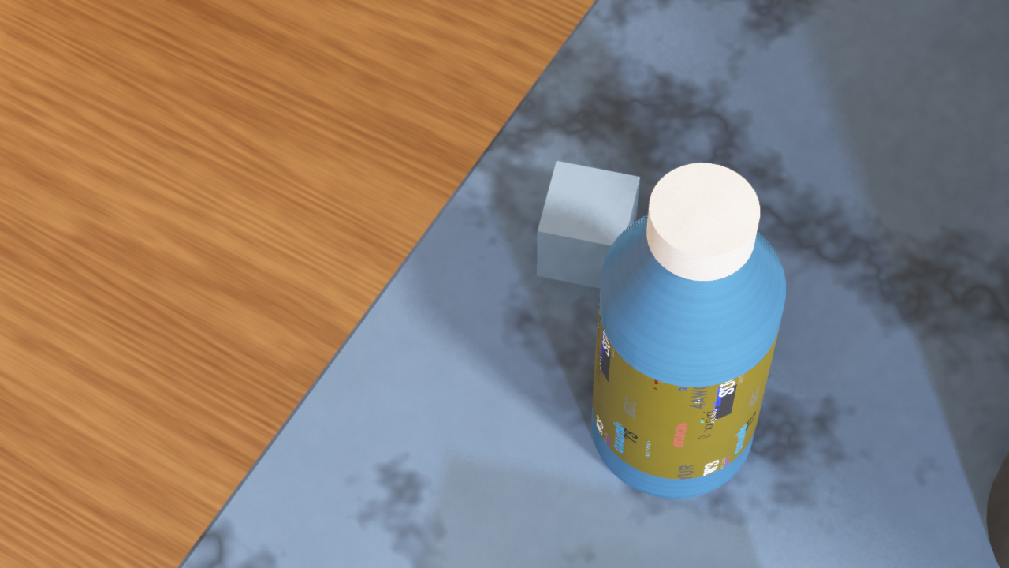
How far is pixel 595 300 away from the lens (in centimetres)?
65.6

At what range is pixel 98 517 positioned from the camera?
1.399 meters

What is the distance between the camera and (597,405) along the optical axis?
0.605 metres

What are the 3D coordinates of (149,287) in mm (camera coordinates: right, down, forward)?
(-278, 3, 1498)

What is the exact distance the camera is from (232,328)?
1478 mm

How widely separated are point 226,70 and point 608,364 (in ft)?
3.563

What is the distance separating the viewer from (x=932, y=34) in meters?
0.713

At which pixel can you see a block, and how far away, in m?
(583,221), 0.638 m

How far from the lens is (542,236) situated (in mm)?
638

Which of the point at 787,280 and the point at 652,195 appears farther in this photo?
the point at 787,280

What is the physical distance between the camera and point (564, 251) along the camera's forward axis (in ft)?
2.110

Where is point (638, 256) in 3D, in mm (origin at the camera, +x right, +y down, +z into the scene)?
(38, -8, 537)

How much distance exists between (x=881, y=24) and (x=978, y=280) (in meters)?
0.113

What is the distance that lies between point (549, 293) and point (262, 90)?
3.199 feet

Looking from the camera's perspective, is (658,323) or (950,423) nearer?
(658,323)

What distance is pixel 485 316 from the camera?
0.653 meters

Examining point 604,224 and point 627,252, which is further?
point 604,224

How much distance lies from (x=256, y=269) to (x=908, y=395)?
36.63 inches
